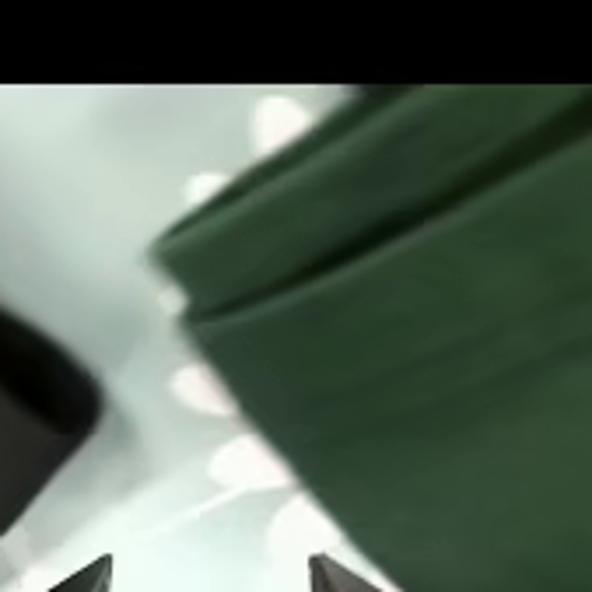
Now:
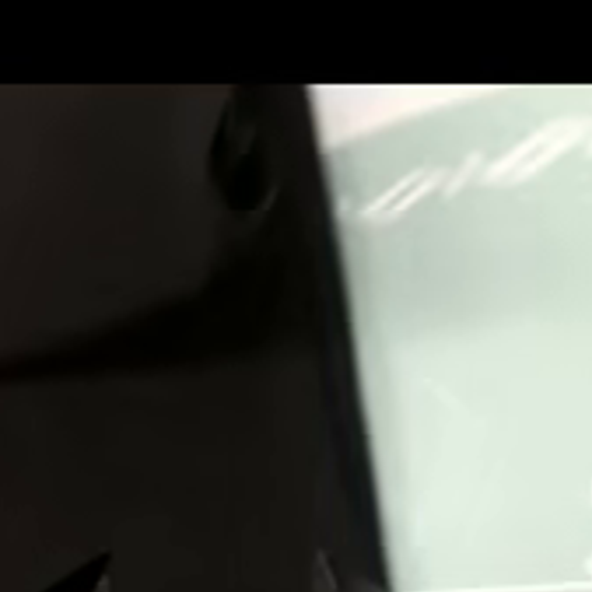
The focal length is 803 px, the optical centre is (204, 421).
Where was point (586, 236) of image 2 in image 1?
[42, 121]
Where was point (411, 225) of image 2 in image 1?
out of view
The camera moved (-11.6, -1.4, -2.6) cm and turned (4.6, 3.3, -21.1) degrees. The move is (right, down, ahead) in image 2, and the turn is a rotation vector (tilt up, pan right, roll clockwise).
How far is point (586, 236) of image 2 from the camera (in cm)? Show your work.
In image 1: (42, 121)
Lens distortion: small
Without the rotation = (42, 121) rotated by (-4.6, -3.3, 21.1) degrees = (105, 144)
Disparity in x = 105 - 586 = -481 px
Pixels from centre = 105 - 204 = -99 px
Depth = (focal length × move right - pixels from centre × move ahead) / disparity = (803 × (-11.6) - (-99) × (-2.6)) / (-481) = (-9314.8 - 257.4) / (-481) = -9572.2 / (-481) = 19.9 cm
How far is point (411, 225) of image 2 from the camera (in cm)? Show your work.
In image 1: out of view, so can't triangulate
Depth ≈ 21.9 cm
